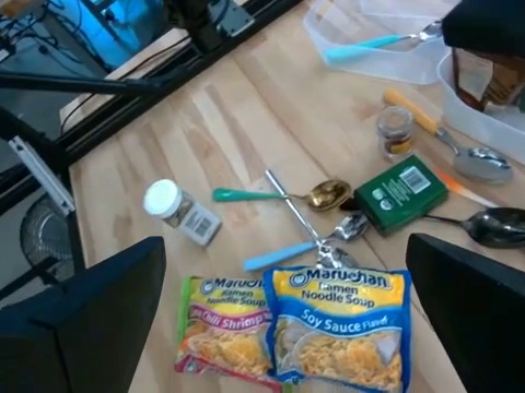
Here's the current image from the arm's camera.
which direction does the small spice jar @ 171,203 need to be dragged to reach the green box @ 401,194, right or left?
right
i'm wondering: would 22 inches forward leave the fingertips short of the green box @ 401,194?
no
